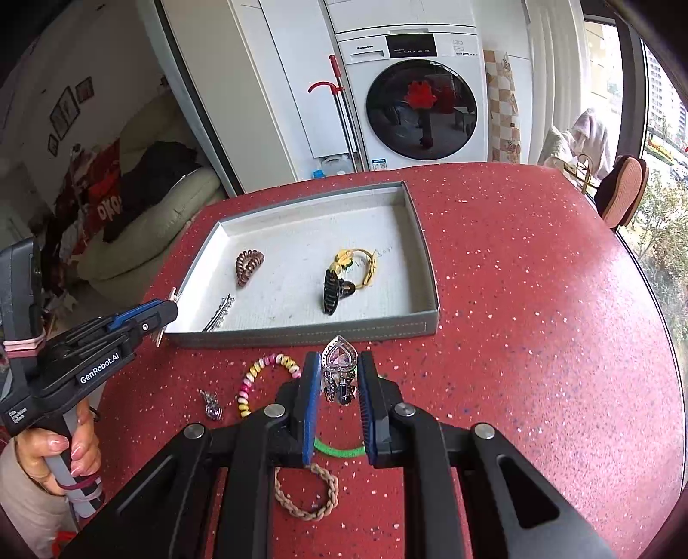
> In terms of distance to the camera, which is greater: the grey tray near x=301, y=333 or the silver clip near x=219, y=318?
silver clip
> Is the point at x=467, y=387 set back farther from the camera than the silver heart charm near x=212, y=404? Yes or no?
No
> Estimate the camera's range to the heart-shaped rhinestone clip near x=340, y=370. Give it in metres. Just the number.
0.121
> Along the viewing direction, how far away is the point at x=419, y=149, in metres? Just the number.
1.060
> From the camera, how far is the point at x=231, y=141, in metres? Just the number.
0.875
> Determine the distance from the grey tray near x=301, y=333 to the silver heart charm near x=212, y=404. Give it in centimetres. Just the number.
11.6
